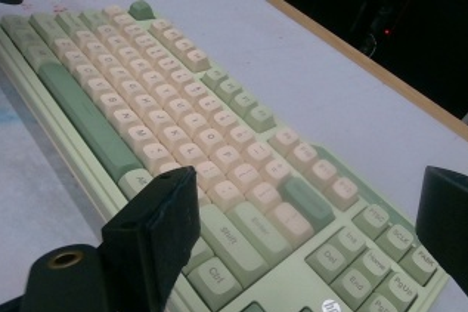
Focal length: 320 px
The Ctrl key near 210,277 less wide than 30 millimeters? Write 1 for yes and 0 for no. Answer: 1
